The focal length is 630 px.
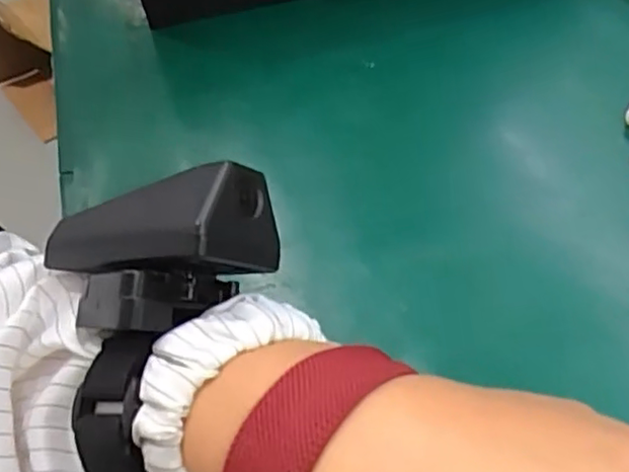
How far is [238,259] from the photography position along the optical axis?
175mm

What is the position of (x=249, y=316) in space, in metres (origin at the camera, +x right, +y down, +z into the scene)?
(-0.017, 0.021, 0.174)

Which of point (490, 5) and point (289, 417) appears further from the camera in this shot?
point (490, 5)

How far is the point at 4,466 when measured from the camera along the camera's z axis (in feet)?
0.58

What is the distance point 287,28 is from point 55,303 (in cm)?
31.5

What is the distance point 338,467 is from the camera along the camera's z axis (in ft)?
0.45

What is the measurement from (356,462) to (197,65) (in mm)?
402

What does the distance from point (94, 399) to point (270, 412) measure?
6.1 cm

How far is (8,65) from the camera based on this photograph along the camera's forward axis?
61.30 inches

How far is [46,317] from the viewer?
203mm

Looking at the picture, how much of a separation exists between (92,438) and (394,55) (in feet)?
1.07

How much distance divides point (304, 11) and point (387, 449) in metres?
0.40

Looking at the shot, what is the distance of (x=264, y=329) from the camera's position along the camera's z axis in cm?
17.0

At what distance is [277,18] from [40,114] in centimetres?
133.6

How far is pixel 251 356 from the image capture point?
0.17m

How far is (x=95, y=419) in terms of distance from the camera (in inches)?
7.01

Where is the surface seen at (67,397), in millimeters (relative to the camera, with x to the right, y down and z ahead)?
(-68, 44, 186)

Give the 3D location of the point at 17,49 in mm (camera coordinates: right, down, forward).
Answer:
(-702, -447, 1495)

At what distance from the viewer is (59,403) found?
0.18 meters
